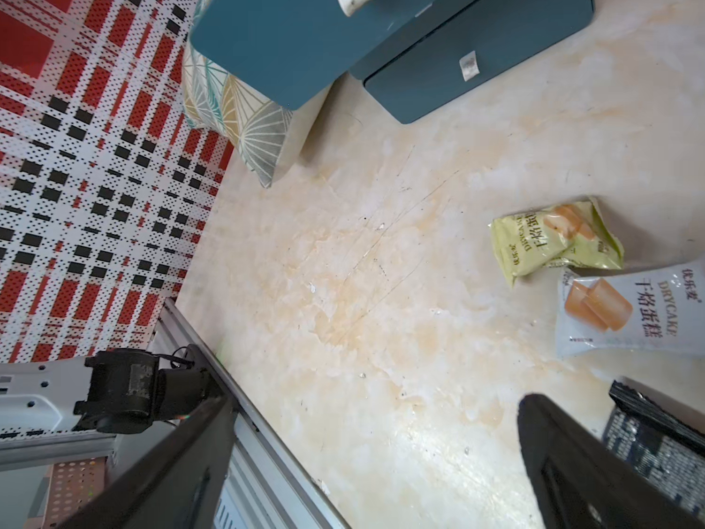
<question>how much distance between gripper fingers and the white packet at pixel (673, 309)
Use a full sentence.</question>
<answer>The white packet at pixel (673, 309) sits 17.9cm from the gripper's fingertips.</answer>
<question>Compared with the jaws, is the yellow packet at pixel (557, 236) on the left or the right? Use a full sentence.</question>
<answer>Measured against the claw, the yellow packet at pixel (557, 236) lies right.</answer>
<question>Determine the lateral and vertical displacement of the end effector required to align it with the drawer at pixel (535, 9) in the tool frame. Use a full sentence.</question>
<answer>In its own frame, the gripper should go toward the drawer at pixel (535, 9) by 12.5cm right and 13.0cm up.</answer>
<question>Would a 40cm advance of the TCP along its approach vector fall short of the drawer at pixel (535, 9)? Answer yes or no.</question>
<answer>No</answer>
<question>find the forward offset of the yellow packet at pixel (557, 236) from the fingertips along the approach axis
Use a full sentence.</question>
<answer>The along-axis distance from the fingertips to the yellow packet at pixel (557, 236) works out to 12.4cm.</answer>
